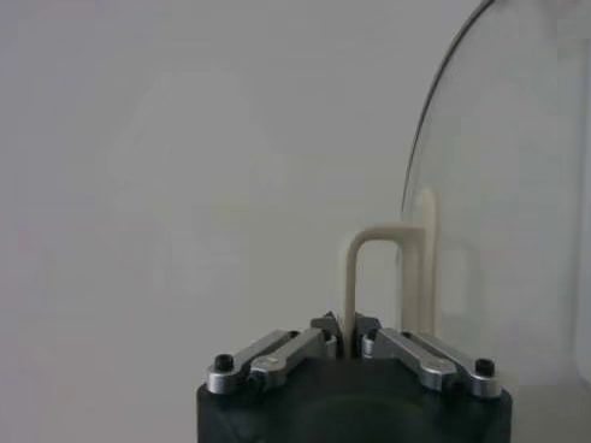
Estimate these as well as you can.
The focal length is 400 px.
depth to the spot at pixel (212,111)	23.1 inches.
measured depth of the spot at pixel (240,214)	23.4 inches.
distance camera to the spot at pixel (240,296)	23.8 inches.
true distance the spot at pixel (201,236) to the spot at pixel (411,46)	16.0 inches.
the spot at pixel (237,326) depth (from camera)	23.7 inches.
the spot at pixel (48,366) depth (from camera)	26.2 inches.
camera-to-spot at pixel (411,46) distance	21.1 inches.
